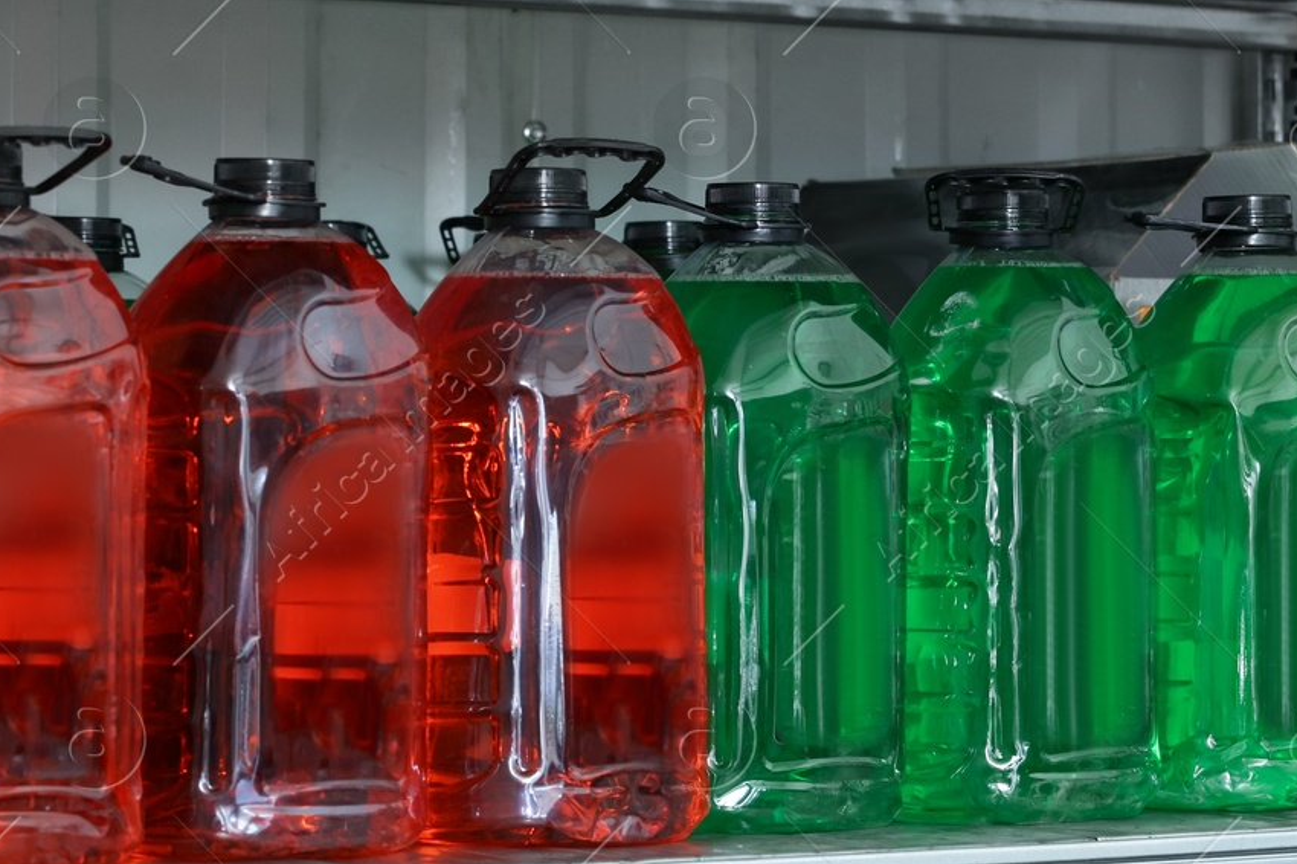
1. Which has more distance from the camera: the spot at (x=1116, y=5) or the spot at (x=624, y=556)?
The spot at (x=1116, y=5).
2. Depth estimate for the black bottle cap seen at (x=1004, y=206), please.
Approximately 1.62 m.
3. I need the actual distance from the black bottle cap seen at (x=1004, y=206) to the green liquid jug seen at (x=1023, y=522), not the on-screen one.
Approximately 0.15 m.
